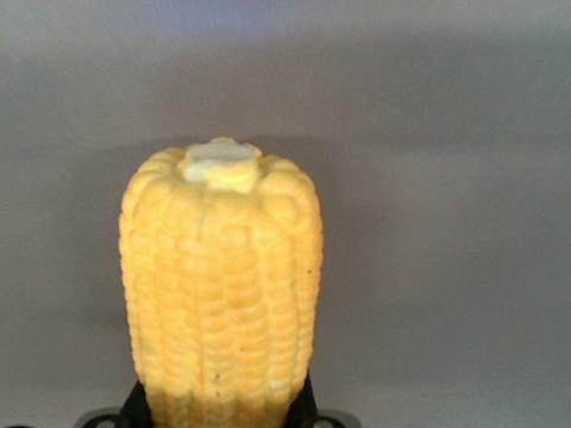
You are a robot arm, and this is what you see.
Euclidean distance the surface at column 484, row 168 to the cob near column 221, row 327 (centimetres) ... 9.5
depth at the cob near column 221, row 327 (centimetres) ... 10.1
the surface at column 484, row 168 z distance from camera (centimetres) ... 14.6
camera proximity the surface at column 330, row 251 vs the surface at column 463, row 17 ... surface at column 463, row 17
